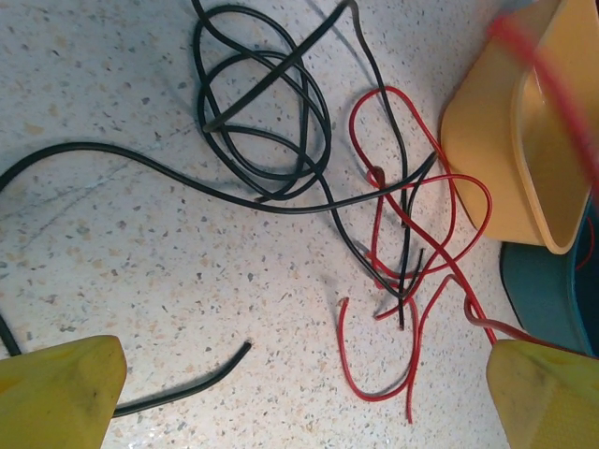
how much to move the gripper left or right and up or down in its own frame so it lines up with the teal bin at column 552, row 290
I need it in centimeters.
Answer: Right by 22.4 centimeters and down by 12.9 centimeters.
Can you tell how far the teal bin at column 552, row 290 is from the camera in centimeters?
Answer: 32.5 centimeters.
